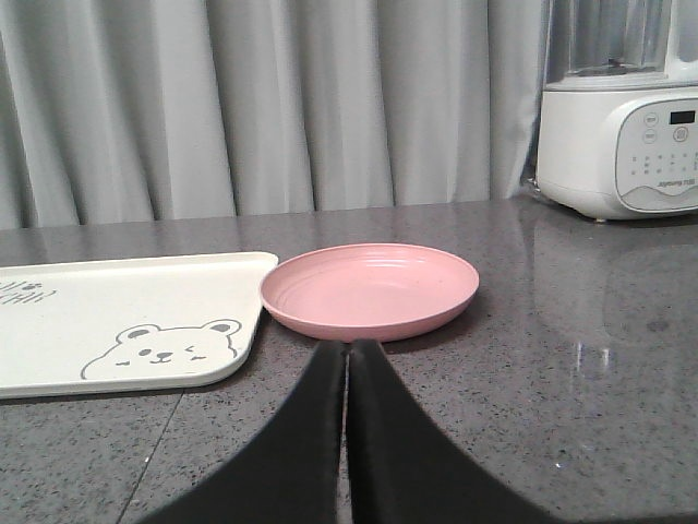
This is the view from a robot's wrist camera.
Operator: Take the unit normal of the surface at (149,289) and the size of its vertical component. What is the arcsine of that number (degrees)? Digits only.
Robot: 89
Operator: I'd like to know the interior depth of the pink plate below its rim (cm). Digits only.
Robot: 2
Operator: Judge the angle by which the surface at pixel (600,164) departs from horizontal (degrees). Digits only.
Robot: 87
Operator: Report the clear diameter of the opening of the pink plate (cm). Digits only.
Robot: 19
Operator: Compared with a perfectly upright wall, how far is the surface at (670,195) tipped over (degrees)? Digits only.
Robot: 3
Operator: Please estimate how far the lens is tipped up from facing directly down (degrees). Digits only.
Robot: 71
